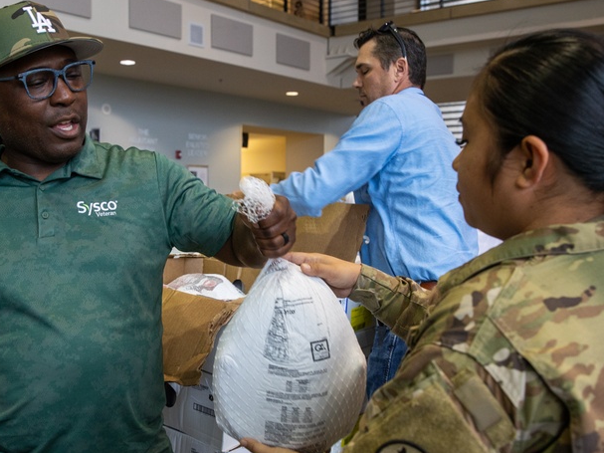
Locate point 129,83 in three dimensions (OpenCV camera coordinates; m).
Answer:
(-2.43, -2.02, 9.02)

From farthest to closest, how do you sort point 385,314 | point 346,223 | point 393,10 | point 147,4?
point 393,10, point 147,4, point 346,223, point 385,314

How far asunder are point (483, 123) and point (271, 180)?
1053 cm

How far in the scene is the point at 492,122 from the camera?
0.84 m

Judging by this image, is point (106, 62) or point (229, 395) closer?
point (229, 395)

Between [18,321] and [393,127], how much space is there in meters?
1.21

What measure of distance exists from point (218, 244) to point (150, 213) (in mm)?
153

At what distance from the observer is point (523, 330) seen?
72 centimetres

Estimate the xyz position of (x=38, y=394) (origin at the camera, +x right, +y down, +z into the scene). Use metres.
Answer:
(-0.50, 0.32, 1.17)

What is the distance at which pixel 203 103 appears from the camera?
10176 mm

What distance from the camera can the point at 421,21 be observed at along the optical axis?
9.13 meters

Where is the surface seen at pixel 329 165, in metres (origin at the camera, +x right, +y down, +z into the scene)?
(0.08, -0.18, 1.92)

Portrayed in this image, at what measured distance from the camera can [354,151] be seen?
1936 millimetres

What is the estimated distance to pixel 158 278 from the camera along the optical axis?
1337 mm

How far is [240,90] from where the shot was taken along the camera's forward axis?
10240mm

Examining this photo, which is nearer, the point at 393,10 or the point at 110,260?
the point at 110,260

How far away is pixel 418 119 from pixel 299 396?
1.18 meters

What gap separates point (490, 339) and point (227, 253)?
2.39 feet

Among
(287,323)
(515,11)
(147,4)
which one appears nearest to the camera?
(287,323)

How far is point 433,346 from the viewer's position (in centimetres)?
75

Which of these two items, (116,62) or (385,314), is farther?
(116,62)

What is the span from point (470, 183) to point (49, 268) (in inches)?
30.7

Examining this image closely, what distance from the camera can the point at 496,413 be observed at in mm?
707
